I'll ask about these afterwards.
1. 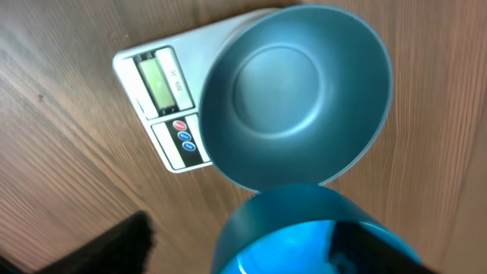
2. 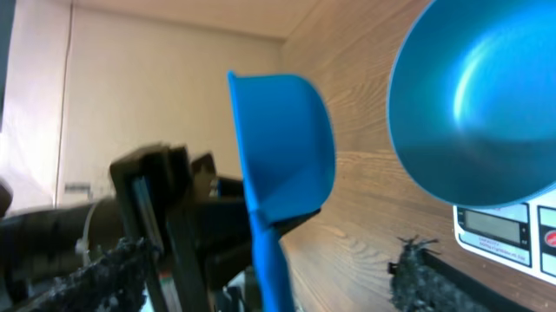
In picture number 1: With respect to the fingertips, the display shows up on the left side of the frame.
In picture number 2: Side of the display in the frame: right.
